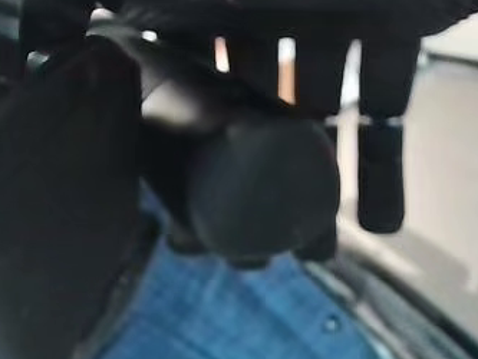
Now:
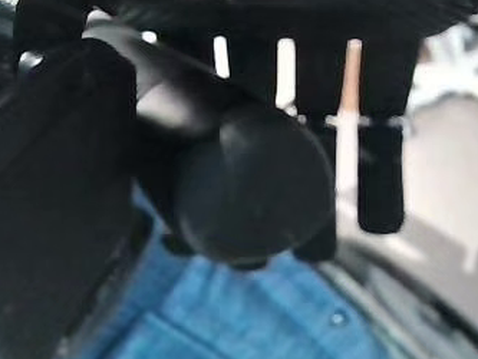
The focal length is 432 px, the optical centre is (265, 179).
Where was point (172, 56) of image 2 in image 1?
on the gripper
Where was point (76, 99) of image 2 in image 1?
on the gripper
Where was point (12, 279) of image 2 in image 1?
on the gripper
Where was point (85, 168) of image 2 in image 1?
on the gripper
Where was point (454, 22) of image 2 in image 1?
on the gripper
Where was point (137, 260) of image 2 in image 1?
on the gripper
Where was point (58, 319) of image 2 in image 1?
on the gripper
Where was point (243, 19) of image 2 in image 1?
on the gripper
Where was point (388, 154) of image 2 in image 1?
on the gripper
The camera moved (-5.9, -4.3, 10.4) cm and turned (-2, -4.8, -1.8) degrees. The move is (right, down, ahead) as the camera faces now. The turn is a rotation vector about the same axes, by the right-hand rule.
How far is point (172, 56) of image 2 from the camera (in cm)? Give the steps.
In image 1: it moves with the camera, so can't triangulate
Estimated depth ≈ 8.2 cm
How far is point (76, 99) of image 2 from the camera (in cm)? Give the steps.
In image 1: it moves with the camera, so can't triangulate
Estimated depth ≈ 6.3 cm
